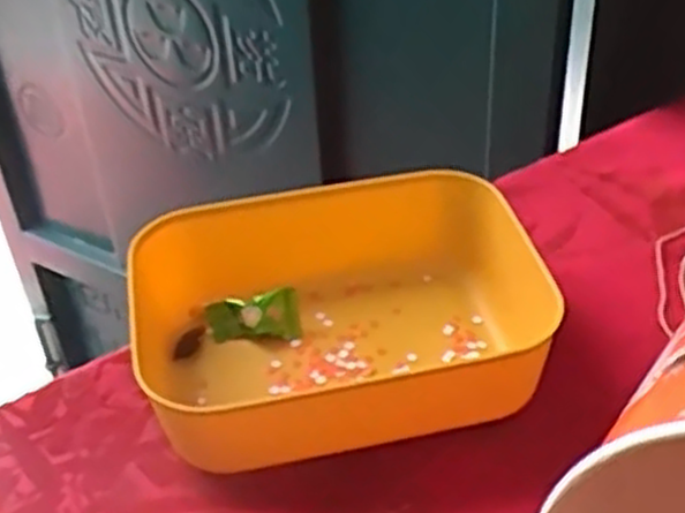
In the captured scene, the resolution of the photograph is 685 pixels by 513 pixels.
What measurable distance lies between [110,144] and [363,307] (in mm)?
728

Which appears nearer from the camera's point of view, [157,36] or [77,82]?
[157,36]

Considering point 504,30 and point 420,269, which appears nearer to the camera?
point 420,269

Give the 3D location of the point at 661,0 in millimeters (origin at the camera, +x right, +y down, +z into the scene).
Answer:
(230, -185, 663)

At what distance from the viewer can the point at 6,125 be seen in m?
1.23

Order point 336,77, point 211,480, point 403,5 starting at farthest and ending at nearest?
point 336,77 → point 403,5 → point 211,480

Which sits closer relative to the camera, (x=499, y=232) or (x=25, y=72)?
(x=499, y=232)

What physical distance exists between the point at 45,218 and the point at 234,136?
1.612ft

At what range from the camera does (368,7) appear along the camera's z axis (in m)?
0.74

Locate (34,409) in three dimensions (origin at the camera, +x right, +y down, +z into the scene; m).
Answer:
(-0.154, 0.077, 0.465)

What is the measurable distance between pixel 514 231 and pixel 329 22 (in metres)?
0.36

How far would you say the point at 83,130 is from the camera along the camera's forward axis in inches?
45.17

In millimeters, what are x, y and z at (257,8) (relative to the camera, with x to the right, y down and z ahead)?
(-72, -210, 782)

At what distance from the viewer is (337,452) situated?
1.380 feet

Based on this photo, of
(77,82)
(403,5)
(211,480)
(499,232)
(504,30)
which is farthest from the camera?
(77,82)

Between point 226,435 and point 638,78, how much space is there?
460 mm

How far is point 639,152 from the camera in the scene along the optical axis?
0.61m

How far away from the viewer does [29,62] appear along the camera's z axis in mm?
1135

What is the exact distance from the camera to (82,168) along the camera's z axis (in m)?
1.19

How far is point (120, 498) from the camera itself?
420mm

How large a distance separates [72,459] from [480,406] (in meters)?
0.19

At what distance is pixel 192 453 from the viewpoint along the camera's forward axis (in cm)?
40.0

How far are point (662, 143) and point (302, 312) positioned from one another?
0.29 metres
